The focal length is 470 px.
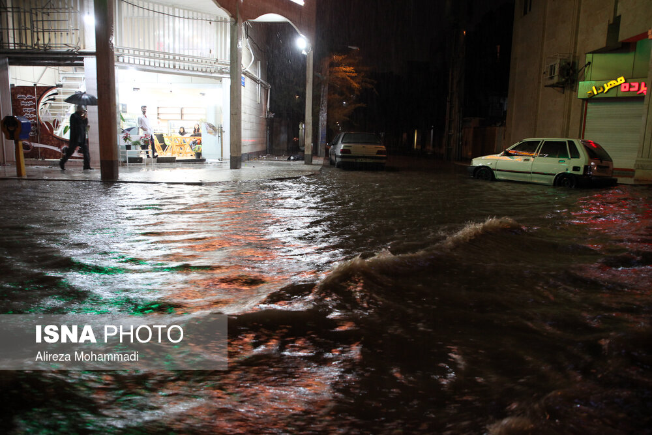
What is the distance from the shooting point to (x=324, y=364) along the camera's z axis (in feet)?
9.26

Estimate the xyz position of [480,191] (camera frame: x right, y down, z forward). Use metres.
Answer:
(4.26, -0.72, 13.02)

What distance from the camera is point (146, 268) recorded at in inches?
187

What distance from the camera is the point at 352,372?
2742mm

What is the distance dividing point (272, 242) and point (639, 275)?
163 inches

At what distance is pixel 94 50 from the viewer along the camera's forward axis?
17047mm

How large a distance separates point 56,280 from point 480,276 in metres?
4.01

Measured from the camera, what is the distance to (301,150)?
3888 centimetres

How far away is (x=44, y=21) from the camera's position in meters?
17.0

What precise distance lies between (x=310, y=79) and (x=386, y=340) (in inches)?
791

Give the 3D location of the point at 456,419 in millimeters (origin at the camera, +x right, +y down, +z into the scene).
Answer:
(639, 986, 2303)

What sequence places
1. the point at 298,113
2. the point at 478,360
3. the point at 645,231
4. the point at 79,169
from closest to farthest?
the point at 478,360 < the point at 645,231 < the point at 79,169 < the point at 298,113

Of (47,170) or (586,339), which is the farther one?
(47,170)

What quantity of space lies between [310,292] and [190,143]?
1868cm

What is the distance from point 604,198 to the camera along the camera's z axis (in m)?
11.7

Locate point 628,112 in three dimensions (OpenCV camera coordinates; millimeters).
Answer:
(12789, -4442, 19922)

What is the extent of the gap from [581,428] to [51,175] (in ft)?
50.1

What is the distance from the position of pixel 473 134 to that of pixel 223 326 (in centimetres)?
3675

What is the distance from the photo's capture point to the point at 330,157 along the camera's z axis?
23.9 meters

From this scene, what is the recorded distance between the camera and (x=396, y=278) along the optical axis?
4582mm

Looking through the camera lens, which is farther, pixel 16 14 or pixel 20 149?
pixel 16 14

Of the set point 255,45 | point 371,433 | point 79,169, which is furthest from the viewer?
point 255,45

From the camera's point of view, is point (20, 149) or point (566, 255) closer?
point (566, 255)
